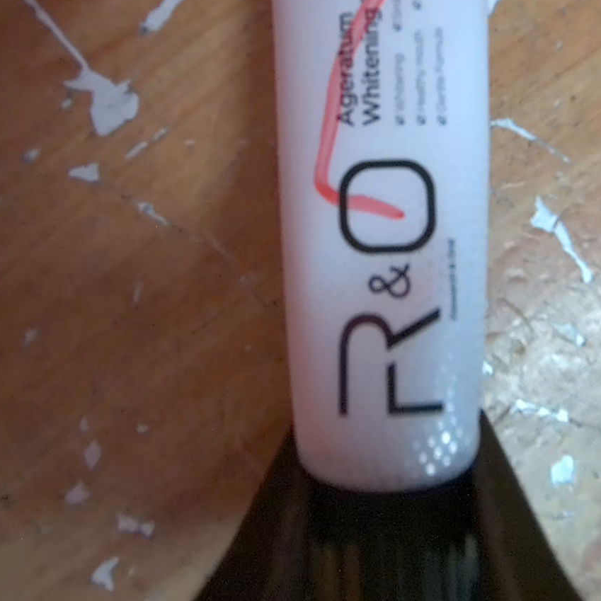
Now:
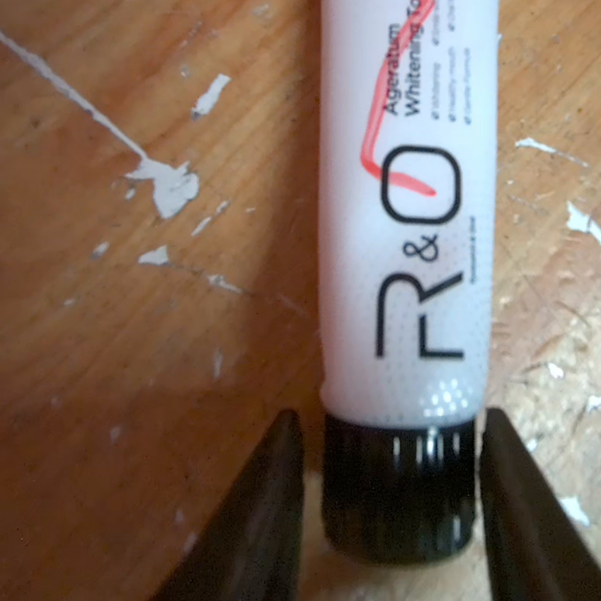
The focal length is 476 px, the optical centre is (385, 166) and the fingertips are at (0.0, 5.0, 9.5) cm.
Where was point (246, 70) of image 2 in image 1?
out of view
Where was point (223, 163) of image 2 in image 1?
[167, 87]
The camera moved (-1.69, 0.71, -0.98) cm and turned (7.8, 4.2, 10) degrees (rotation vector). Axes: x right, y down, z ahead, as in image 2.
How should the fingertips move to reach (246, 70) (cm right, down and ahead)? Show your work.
In image 1: out of view, so can't triangulate
Estimated depth ≈ 10.6 cm
Right of the camera = (x - centre x) × depth / focal length = (246 - 385) × 10.6 / 476 = -3.1 cm
Down from the camera = (y - centre y) × depth / focal length = (70 - 166) × 10.6 / 476 = -2.1 cm
Offset = (right, down, depth) - fingertips = (-3.1, -2.1, 10.6) - (0.0, 5.0, 9.5) = (-3.1, -7.1, 1.1) cm
Is that point where the fingertips would close? no
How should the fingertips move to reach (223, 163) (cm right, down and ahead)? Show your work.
In image 1: (167, 87)
Lens distortion: small
Corrected for the turn = (167, 87) rotated by (-7.8, -4.2, -10) degrees = (120, 194)
Disparity in x = 120 - 223 = -103 px
Pixels from centre = 120 - 385 = -265 px
Depth = (focal length × move right - pixels from centre × move ahead) / disparity = (476 × (-1.69) - (-265) × (-0.98)) / (-103) = (-804.44 - 259.7) / (-103) = -1064.14 / (-103) = 10.3 cm
Right of the camera = (x - centre x) × depth / focal length = (223 - 385) × 10.3 / 476 = -3.5 cm
Down from the camera = (y - centre y) × depth / focal length = (163 - 166) × 10.3 / 476 = -0.1 cm
Offset = (right, down, depth) - fingertips = (-3.5, -0.1, 10.3) - (0.0, 5.0, 9.5) = (-3.5, -5.1, 0.8) cm
Is that point where the fingertips would close? no
